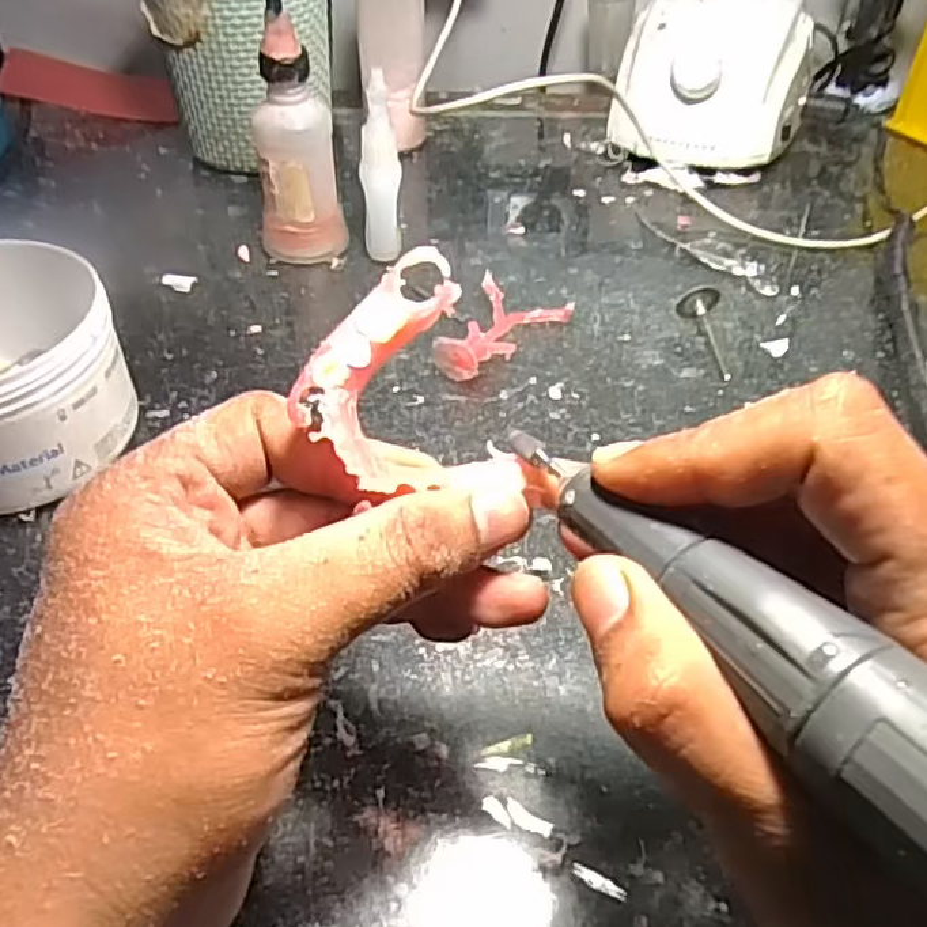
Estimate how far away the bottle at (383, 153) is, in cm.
40.8
